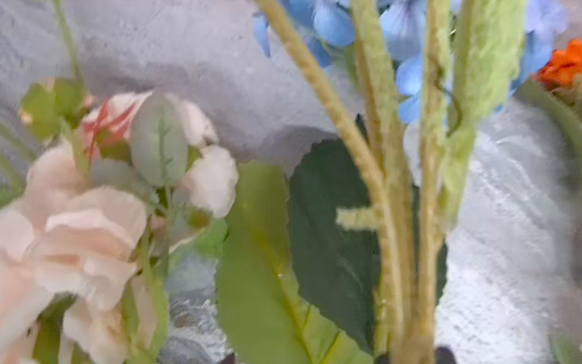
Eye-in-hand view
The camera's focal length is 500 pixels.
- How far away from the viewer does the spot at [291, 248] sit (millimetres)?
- 272 millimetres
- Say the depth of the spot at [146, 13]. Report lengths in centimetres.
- 32.2 centimetres
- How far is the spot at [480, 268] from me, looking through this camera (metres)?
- 0.287 metres
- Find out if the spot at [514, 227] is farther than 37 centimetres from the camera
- No
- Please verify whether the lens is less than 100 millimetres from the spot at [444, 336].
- No
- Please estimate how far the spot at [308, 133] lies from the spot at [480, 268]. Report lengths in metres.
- 0.125 metres
